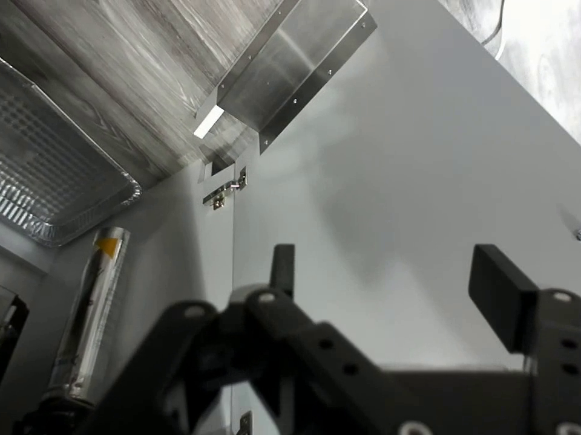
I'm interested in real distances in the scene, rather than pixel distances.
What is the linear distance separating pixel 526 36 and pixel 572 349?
0.987m

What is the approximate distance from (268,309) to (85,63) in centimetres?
89.1

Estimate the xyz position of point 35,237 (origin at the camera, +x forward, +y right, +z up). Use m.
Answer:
(1.041, -0.588, -0.047)

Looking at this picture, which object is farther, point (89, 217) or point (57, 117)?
point (89, 217)

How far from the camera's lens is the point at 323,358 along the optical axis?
0.089m

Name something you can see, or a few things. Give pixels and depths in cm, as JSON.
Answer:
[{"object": "hinge", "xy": [223, 191], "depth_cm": 82.0}]

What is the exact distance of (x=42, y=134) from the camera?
36.55 inches

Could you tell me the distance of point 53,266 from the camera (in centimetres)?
103.0

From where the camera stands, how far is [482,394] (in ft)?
0.289

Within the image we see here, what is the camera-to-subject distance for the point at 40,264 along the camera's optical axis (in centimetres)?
102.8

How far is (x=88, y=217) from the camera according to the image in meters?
1.070

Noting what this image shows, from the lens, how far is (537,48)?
0.913 metres

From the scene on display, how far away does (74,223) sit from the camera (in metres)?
1.080

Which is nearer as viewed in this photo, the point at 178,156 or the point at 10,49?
the point at 10,49

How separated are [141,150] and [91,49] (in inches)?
9.12

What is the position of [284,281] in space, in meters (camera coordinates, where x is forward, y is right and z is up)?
(0.134, -0.002, -0.019)

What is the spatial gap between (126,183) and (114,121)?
0.156 metres
